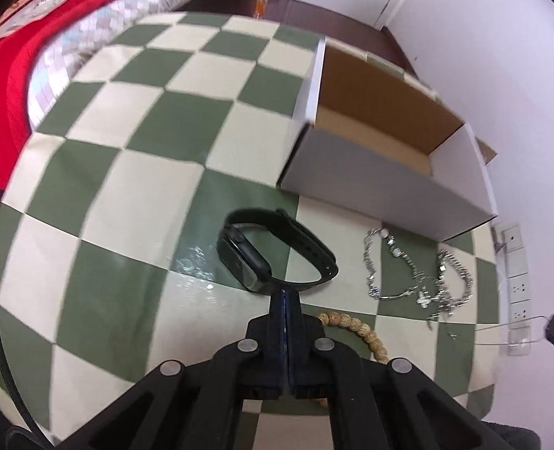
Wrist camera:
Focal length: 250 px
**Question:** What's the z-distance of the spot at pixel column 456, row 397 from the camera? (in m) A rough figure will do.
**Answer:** 0.16

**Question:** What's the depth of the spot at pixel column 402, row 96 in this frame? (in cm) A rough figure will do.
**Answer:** 20

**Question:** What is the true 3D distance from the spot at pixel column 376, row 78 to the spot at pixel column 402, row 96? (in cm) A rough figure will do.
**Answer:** 3

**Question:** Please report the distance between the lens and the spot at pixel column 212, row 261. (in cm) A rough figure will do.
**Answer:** 16

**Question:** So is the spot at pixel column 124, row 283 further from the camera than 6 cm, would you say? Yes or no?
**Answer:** yes

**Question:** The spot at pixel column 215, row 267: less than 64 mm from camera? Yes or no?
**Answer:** no

